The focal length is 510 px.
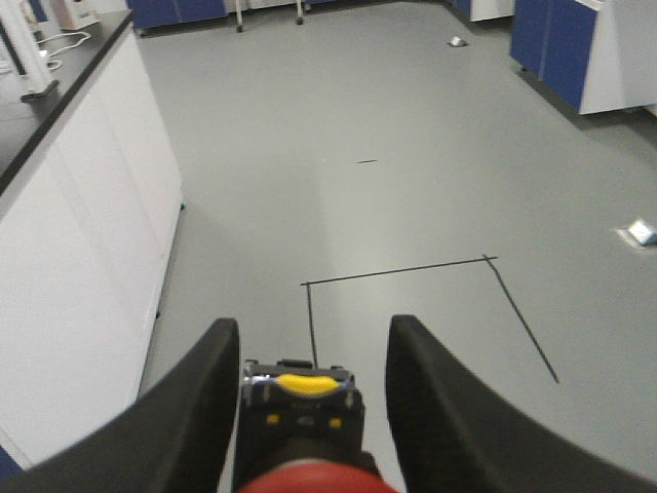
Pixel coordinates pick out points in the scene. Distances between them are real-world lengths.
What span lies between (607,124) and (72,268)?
2.207 metres

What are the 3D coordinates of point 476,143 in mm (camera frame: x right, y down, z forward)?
(716, -359, 2255)

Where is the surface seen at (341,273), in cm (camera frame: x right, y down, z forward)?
(8.5, 16.4, 167.1)

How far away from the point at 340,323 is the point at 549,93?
1800 millimetres

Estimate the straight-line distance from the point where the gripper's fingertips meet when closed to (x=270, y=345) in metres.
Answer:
1.388

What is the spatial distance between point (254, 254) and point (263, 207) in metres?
0.289

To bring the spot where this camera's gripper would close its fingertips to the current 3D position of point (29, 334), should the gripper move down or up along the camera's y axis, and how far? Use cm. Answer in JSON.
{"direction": "down", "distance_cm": 16.1}

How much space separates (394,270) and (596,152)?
108.6 cm

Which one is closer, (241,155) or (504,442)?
(504,442)

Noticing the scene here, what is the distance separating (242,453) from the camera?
109 mm

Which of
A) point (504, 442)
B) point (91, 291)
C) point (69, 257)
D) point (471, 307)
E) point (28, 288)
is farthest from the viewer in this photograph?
point (471, 307)

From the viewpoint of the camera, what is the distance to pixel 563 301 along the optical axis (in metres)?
1.474

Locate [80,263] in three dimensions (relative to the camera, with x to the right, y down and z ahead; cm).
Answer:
(-51.6, 8.6, 112.3)

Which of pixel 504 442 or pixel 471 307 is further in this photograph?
pixel 471 307

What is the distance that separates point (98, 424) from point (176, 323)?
50.7 centimetres

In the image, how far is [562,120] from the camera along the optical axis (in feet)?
7.644

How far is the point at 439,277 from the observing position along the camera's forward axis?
63.15 inches

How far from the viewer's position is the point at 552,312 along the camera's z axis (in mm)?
1442

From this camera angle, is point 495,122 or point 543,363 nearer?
point 543,363

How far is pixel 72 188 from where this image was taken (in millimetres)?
1135

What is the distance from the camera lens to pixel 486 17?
3.414 metres

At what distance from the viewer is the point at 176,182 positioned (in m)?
2.056

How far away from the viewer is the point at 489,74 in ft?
9.354

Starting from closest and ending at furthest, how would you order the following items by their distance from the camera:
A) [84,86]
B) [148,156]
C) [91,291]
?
1. [91,291]
2. [84,86]
3. [148,156]

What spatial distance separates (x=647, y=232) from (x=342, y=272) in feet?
3.191

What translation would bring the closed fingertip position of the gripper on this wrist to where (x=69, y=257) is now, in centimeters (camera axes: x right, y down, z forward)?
(-51.9, 4.0, 95.7)

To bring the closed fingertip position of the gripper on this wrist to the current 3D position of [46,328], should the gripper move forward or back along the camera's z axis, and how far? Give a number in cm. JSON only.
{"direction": "forward", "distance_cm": 83.0}
